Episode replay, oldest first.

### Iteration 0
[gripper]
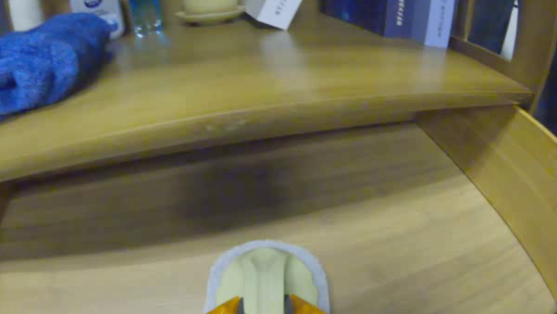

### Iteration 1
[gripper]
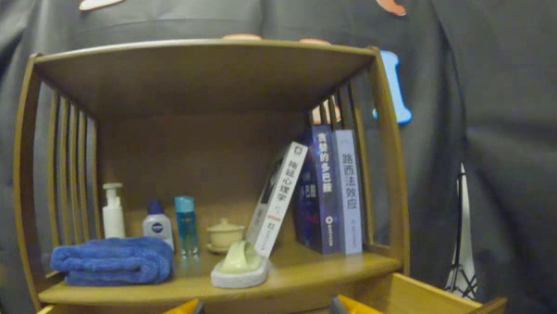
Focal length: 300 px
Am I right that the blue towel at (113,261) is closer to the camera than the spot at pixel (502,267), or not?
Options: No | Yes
Yes
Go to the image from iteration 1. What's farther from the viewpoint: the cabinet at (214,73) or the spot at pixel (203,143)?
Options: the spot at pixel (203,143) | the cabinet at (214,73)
the spot at pixel (203,143)
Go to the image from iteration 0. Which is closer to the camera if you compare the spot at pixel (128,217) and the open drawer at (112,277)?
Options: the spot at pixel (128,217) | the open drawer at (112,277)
the open drawer at (112,277)
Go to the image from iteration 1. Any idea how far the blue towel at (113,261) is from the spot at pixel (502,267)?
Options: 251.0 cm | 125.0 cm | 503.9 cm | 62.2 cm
125.0 cm
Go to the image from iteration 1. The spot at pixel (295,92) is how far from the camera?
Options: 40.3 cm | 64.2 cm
64.2 cm
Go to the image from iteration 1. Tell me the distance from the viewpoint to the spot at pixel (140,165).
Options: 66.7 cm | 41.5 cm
66.7 cm
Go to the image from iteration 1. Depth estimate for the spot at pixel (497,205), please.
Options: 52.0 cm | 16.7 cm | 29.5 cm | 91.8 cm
91.8 cm
